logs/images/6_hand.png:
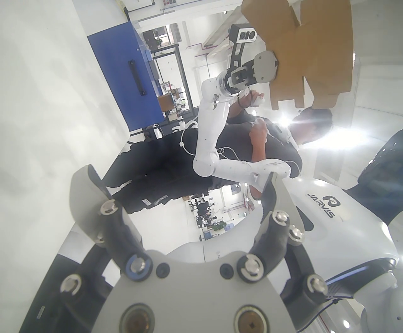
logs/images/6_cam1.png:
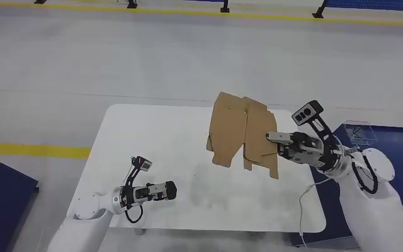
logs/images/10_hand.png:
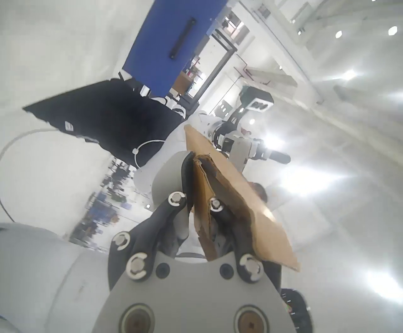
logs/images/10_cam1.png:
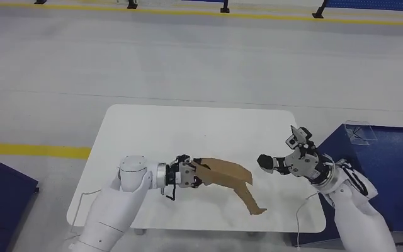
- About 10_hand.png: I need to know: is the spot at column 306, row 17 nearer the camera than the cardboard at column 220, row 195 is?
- No.
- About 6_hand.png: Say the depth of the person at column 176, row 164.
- Its depth is about 0.807 m.
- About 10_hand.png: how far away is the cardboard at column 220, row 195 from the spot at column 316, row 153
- My estimate is 5.941 m.
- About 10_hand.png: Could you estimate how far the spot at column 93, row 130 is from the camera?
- About 0.657 m.
